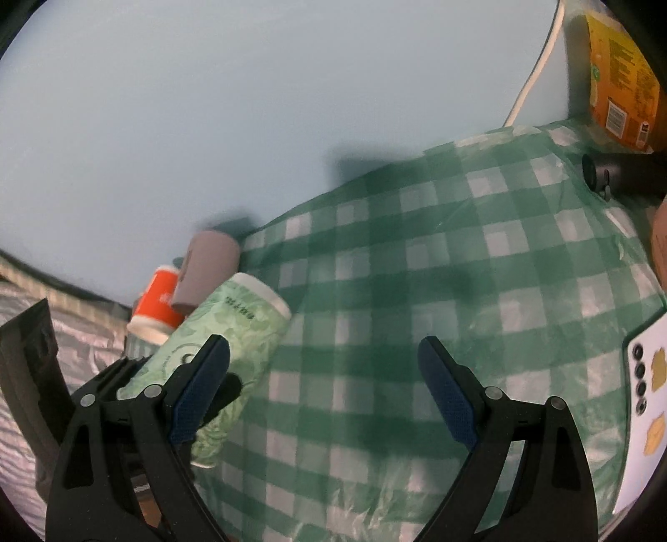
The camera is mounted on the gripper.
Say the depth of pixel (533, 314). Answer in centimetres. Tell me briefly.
The depth of pixel (533, 314) is 13.6 cm.

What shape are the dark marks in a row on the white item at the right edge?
Round

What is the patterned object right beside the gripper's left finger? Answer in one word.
Cup

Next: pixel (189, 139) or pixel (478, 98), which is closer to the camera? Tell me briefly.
For pixel (189, 139) versus pixel (478, 98), closer to the camera is pixel (478, 98).

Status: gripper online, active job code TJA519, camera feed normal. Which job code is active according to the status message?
The active job code is TJA519.

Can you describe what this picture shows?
A dark two-fingered gripper is over a table with a green and white checked cloth, with several cups on the left and an orange and yellow package at the top right, against a pale blue wall.

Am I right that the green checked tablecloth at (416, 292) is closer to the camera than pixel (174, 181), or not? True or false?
true

